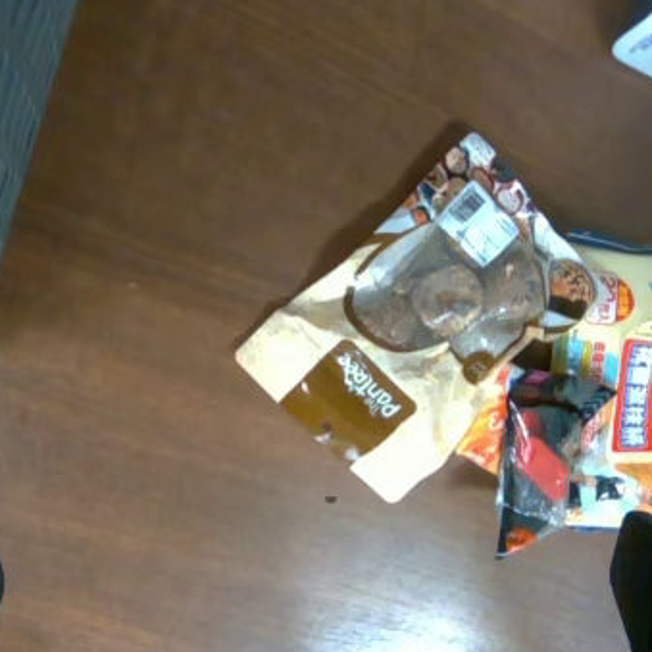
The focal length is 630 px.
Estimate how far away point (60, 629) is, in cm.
42.2
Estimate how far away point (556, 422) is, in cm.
43.8
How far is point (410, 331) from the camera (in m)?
0.425
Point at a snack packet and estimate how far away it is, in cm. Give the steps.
Pixel: (376, 356)
Edges: (312, 430), (543, 218)
Apparent size = √((543 - 312)² + (430 - 218)²) = 314 px
Physical size ≈ 22.0 cm
Distance = focal length · physical size / apparent size = 630 · 22.0 / 314 = 44.1 cm
